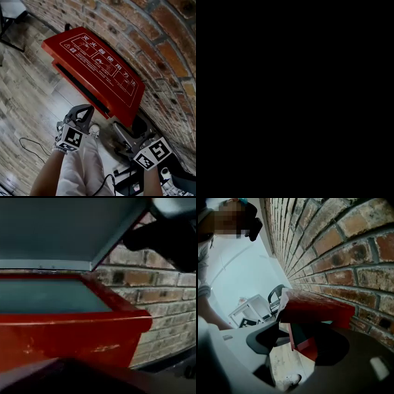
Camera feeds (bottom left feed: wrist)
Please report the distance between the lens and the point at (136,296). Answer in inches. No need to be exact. 18
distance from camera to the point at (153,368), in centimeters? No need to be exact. 70
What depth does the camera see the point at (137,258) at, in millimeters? 401
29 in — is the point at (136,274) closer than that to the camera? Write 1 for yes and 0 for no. 1
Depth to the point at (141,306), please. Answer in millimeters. 483
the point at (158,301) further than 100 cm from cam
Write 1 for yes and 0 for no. 0
